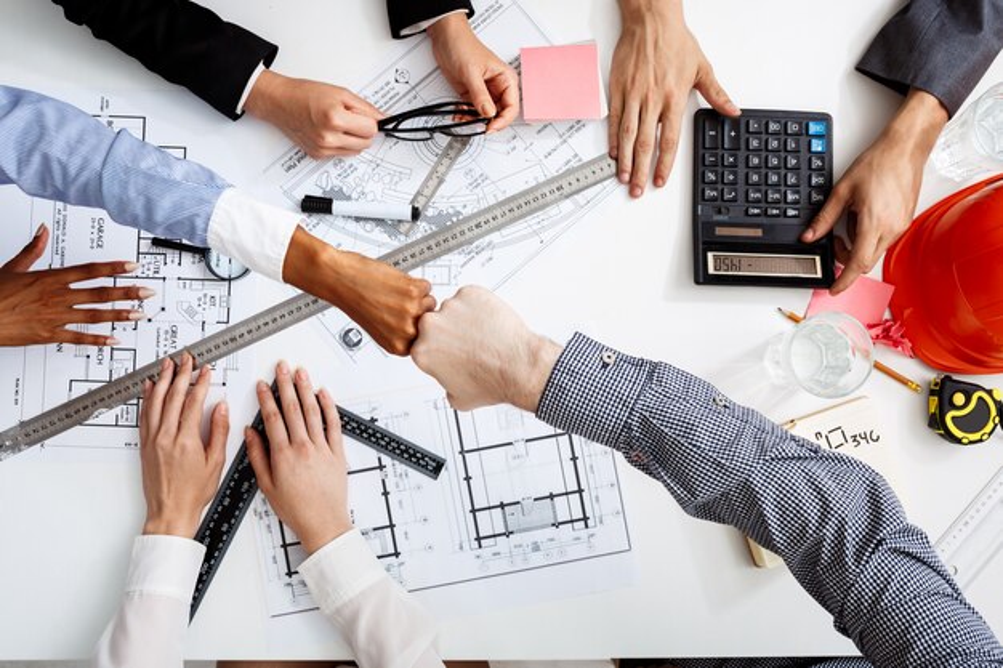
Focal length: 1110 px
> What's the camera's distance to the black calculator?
Close to 120.0 centimeters.
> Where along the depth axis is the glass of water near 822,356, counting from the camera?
119.7 centimeters from the camera.
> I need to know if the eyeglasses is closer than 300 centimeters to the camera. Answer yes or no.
yes
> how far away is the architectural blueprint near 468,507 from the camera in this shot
The camera is 119.3 centimeters from the architectural blueprint near 468,507.
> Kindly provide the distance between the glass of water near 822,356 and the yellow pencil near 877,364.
The distance is about 6.5 centimeters.
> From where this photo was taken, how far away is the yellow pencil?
Approximately 121.0 centimeters.
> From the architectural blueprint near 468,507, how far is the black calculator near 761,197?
Roughly 45.9 centimeters in a straight line.
